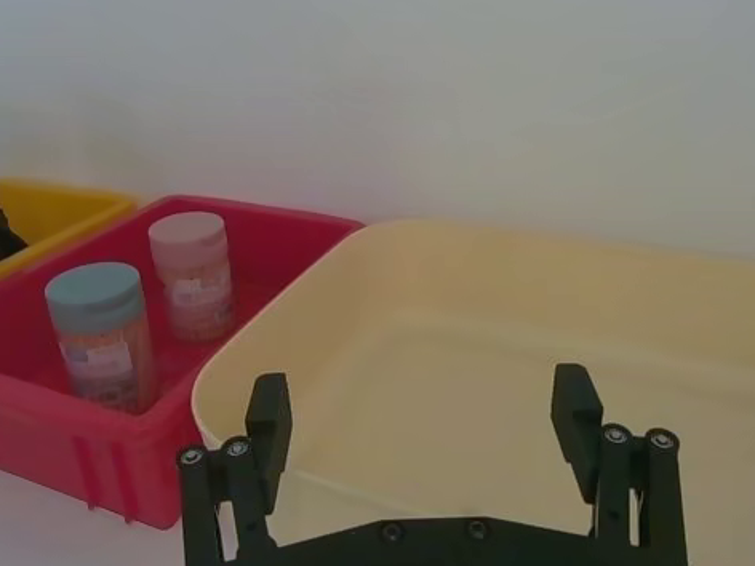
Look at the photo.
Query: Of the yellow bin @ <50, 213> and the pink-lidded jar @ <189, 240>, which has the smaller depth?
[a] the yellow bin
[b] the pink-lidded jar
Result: [b]
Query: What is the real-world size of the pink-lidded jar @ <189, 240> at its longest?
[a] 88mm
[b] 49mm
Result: [a]
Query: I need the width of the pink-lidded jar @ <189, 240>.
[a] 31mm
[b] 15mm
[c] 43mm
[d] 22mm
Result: [c]
